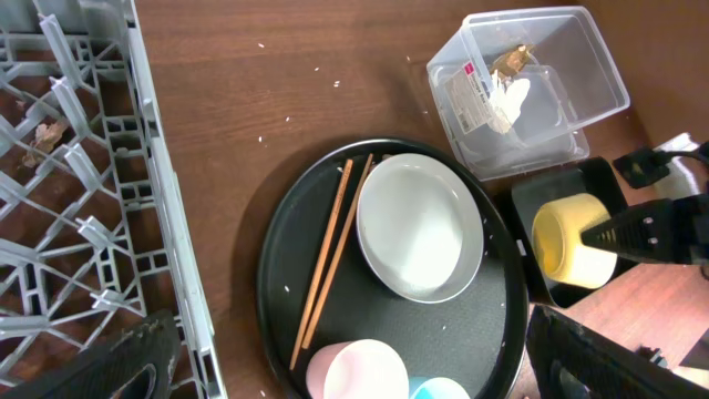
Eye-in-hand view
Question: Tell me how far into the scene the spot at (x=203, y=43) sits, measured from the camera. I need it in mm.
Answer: The spot at (x=203, y=43) sits about 418 millimetres away.

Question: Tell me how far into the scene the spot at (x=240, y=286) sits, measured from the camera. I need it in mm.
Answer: The spot at (x=240, y=286) sits about 359 millimetres away.

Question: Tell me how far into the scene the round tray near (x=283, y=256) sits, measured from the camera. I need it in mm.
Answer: The round tray near (x=283, y=256) sits about 382 millimetres away.

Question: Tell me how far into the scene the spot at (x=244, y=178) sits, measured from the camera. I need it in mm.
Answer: The spot at (x=244, y=178) sits about 393 millimetres away.

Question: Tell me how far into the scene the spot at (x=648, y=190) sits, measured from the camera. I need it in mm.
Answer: The spot at (x=648, y=190) sits about 714 millimetres away.

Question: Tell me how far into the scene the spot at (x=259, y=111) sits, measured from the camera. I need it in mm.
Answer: The spot at (x=259, y=111) sits about 424 millimetres away.

